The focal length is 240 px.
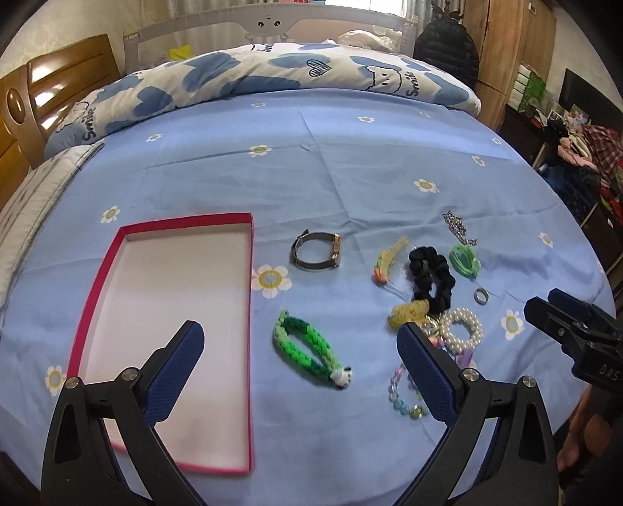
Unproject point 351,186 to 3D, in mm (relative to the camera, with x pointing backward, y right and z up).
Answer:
(-378, 84, 114)

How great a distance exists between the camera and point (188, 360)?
8.9 centimetres

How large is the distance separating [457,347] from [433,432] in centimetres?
9.4

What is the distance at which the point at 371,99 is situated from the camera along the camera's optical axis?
698mm

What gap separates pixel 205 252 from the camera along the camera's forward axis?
0.960ft

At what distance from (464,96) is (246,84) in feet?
3.283

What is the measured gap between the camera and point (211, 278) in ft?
0.878

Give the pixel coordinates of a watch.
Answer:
[316, 250]

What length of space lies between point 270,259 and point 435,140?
0.589 m

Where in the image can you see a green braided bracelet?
[310,350]

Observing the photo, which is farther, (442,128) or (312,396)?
(442,128)

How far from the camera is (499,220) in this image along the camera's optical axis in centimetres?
35.2

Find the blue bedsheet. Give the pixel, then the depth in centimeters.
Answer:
[351, 175], 39.7 centimeters

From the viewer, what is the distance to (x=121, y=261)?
27.7cm

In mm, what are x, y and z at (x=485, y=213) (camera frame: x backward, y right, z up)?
(-362, 361, 84)

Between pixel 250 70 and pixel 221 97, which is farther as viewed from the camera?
pixel 221 97

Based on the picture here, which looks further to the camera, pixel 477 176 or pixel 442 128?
pixel 442 128

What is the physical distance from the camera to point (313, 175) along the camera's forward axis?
39.4 cm

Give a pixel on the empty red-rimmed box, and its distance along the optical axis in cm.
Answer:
(245,311), 24.3 cm

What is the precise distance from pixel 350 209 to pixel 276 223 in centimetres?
11.0

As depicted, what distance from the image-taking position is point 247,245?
302 mm
